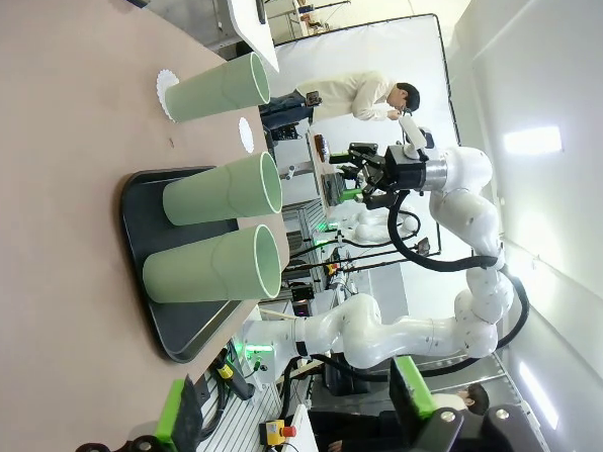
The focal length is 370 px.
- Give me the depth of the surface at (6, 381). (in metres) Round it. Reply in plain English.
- Around 0.2 metres.
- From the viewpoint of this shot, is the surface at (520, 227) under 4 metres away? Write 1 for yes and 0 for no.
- 1
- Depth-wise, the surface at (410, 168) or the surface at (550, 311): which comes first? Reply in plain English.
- Going with the surface at (410, 168).
